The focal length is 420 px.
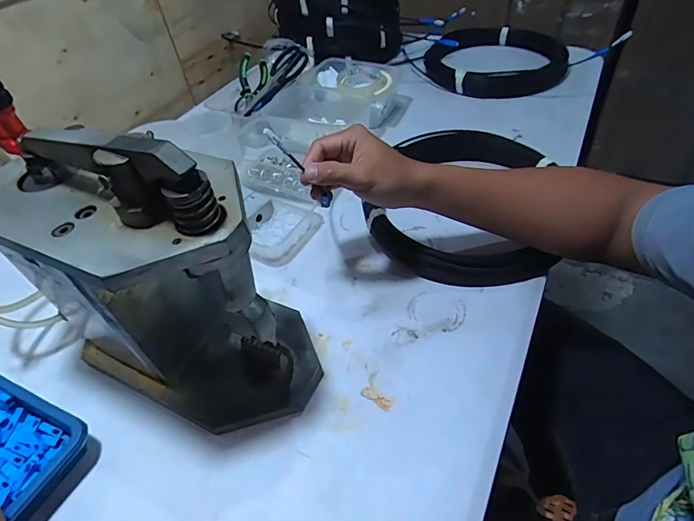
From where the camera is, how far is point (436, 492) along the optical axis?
1.159ft

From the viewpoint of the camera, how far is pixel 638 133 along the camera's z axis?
1270 mm

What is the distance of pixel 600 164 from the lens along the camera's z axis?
55.68 inches

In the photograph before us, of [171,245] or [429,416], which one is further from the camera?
[429,416]

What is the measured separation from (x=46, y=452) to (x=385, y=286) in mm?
382

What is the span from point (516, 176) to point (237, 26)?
1.070m

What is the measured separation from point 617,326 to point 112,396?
134.9 centimetres

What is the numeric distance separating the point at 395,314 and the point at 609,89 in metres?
1.084

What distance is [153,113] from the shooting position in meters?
0.949

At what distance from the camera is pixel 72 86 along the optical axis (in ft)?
2.526

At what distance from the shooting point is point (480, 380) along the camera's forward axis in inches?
16.30

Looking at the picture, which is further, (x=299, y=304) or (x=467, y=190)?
(x=299, y=304)

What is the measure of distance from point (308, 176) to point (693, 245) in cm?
33.3

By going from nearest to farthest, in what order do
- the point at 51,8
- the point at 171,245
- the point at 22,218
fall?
the point at 171,245
the point at 22,218
the point at 51,8

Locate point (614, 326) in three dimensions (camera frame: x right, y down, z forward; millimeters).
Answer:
(815, 200, 1264)

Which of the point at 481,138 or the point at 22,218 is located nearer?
the point at 22,218

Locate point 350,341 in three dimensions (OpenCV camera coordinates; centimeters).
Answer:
(0.3, 9.0, 46.5)

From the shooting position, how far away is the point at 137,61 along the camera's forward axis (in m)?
0.877

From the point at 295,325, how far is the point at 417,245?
0.173 m

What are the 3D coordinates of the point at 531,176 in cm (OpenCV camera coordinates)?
(19.8, -9.0, 44.6)

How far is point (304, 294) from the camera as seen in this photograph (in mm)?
517

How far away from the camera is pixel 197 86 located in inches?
41.28

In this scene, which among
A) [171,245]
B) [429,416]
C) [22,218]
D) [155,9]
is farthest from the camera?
[155,9]
